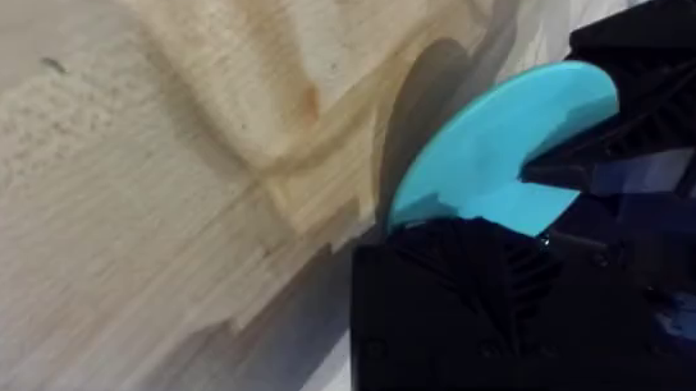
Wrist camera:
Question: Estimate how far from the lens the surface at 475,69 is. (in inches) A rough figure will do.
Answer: ~9 inches

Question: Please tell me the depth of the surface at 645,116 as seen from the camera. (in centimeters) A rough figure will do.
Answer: ~19 centimeters

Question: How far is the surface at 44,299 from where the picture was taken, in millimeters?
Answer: ~81 millimeters

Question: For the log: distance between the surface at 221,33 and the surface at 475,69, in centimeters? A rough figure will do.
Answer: ~17 centimeters

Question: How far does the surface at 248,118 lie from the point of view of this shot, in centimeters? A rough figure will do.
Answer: ~11 centimeters

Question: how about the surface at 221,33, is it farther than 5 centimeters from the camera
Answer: yes

